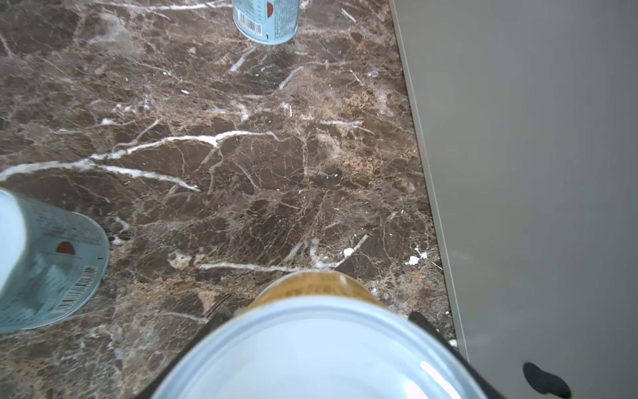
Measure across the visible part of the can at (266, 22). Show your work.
Real size ≈ 6.9 cm
Opposite edges: (234, 22), (297, 22)
Apparent size = 297 - 234 = 63 px
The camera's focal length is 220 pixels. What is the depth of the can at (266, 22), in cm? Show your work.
Depth = focal length * real size / apparent size = 220 * 6.9 / 63 = 24.1 cm
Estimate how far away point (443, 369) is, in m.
0.06
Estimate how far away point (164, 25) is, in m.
0.24
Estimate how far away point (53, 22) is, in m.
0.22
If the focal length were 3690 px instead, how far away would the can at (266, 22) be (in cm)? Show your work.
Depth = focal length * real size / apparent size = 3690 * 6.9 / 63 = 404.1 cm
